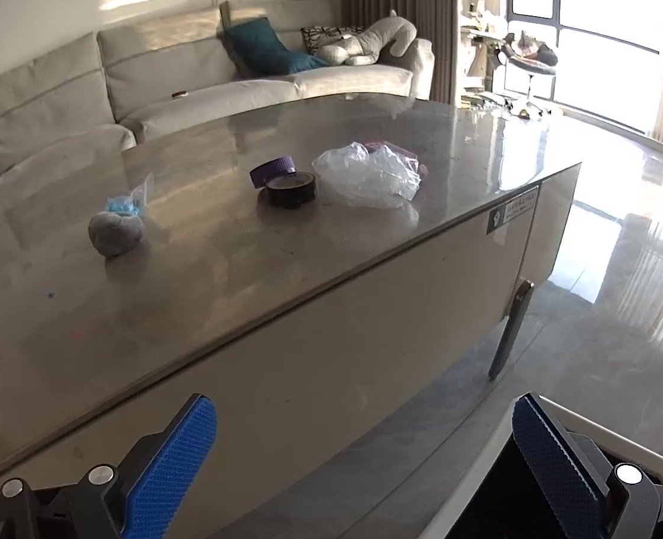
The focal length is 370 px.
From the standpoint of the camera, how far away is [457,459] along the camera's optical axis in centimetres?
51.2

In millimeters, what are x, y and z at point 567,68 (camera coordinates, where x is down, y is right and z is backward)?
(-2147, 2343, -2770)

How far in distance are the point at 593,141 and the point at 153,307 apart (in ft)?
10.64

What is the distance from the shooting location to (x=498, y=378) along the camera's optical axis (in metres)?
0.64

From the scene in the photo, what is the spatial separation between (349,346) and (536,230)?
0.34m

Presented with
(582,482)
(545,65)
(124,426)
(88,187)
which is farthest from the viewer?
(545,65)

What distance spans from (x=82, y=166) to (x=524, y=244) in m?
1.35

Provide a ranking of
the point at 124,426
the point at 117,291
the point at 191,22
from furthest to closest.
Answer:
the point at 191,22 → the point at 117,291 → the point at 124,426

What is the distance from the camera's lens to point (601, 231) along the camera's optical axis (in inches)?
43.72

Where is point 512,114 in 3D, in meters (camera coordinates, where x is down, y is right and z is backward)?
(-1.421, 1.565, -2.771)

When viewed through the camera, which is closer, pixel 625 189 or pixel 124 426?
pixel 124 426

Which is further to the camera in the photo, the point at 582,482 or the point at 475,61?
the point at 475,61

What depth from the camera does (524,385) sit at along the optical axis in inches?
24.25

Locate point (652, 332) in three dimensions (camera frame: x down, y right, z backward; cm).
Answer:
(14.5, 83.2, -67.1)

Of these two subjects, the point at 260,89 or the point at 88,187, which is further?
the point at 260,89

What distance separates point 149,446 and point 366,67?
80.07 inches

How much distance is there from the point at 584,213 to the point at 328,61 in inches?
58.31

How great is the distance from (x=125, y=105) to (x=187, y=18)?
0.63 meters

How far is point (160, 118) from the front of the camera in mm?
1203

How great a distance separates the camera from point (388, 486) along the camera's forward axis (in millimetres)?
490

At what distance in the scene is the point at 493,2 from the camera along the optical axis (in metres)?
2.84

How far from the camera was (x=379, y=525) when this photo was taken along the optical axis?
0.44m

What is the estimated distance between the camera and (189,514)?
25.7 cm
